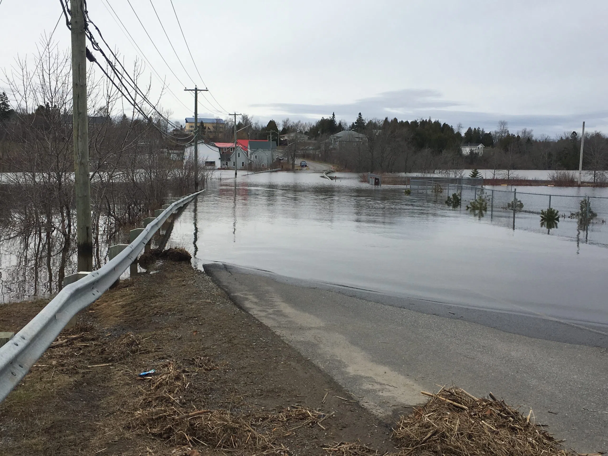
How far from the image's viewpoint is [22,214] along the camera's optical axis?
16.8 meters

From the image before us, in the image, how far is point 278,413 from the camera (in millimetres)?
4246

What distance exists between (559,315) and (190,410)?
6479 millimetres

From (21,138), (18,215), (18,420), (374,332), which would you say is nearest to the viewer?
(18,420)

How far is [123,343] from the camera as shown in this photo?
5711 mm

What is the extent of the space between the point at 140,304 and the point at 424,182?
40.4 m

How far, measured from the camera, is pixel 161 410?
13.3ft

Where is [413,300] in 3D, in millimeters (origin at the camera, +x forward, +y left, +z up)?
(9023, -1856, -1227)

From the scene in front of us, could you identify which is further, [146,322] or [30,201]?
[30,201]

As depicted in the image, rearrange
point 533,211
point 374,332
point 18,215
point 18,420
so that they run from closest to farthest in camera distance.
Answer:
point 18,420 → point 374,332 → point 18,215 → point 533,211

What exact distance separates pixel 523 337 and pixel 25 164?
13375 millimetres

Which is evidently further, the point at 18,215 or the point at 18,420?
the point at 18,215

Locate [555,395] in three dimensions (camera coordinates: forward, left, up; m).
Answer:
(4.98, -2.35, -1.57)

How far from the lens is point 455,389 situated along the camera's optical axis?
4.48 m

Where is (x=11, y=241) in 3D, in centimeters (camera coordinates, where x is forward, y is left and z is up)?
(1712, 941, -43)

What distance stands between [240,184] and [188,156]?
34.8 ft

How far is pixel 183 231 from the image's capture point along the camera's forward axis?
662 inches

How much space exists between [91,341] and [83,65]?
5.31 m

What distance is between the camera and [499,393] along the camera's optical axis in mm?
4988

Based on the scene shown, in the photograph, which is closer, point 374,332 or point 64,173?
point 374,332

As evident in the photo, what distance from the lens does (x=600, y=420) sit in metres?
4.44

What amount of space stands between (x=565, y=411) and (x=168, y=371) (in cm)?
354

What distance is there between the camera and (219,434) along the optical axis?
374 centimetres
